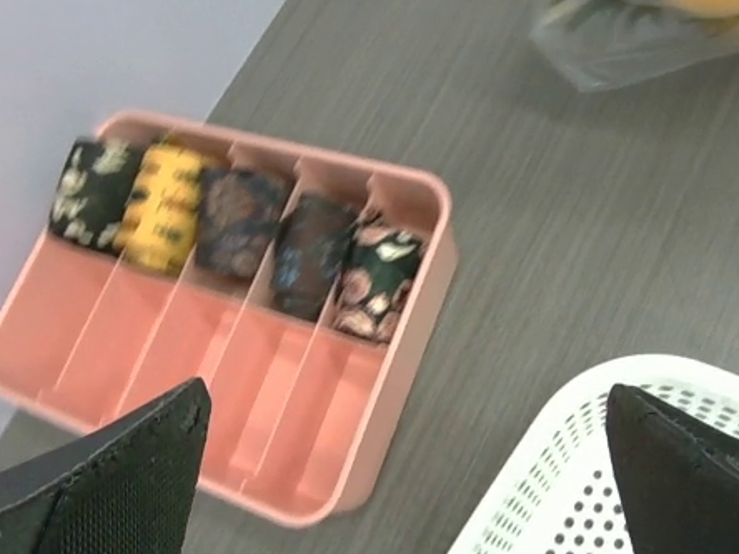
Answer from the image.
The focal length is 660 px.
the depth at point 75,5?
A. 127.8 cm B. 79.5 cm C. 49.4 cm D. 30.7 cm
C

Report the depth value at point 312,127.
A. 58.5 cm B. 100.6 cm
A

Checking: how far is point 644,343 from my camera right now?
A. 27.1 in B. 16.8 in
B

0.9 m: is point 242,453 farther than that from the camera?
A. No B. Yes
A

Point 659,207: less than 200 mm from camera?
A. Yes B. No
B

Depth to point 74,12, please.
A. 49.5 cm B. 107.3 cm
A

